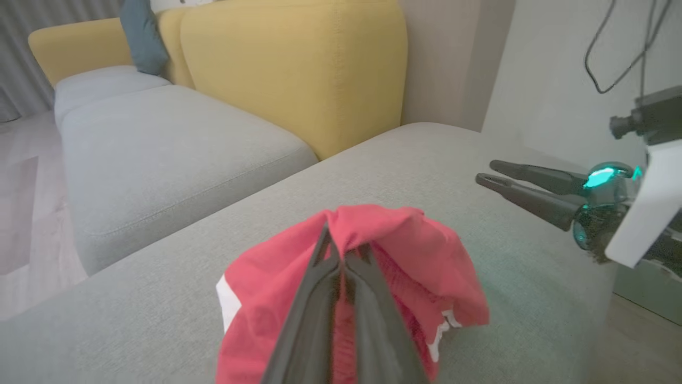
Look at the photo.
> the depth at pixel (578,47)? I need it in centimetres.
Maybe 61.3 centimetres.
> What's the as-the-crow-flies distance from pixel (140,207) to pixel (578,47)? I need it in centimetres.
Approximately 107.3 centimetres.
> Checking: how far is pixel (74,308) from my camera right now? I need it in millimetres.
The depth is 303 millimetres.
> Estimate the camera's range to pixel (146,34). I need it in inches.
It's 52.8 inches away.
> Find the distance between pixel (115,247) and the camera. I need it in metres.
Pixel (115,247) sits about 0.473 metres away.
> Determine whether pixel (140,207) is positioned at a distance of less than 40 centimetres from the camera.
no
